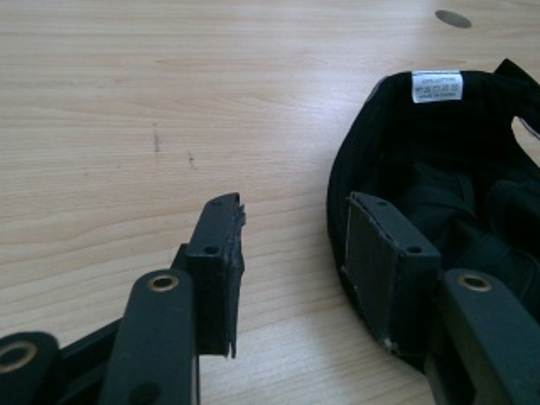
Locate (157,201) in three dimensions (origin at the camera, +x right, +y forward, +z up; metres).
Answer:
(-0.065, 0.208, 0.000)

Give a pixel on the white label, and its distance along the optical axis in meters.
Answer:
(436, 85), 0.227 meters

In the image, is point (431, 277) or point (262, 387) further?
point (262, 387)

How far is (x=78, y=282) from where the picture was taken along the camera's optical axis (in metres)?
0.170

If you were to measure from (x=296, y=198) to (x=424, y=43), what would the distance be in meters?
0.302

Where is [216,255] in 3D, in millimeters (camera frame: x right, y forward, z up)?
(-11, 72, -11)

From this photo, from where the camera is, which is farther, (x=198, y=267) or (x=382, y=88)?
(x=382, y=88)

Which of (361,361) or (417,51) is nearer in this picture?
(361,361)

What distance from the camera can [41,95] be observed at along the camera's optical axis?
0.816 ft

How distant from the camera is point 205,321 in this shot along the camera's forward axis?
7.5 cm

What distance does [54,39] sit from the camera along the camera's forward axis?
0.295 metres

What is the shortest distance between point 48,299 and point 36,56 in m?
0.209

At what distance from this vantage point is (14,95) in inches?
9.60

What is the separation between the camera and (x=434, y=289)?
72 mm

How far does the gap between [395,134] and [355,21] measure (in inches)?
9.64

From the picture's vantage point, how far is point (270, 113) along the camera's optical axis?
11.08 inches

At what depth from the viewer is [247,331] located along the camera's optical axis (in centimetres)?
17.1

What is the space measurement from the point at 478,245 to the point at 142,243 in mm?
174
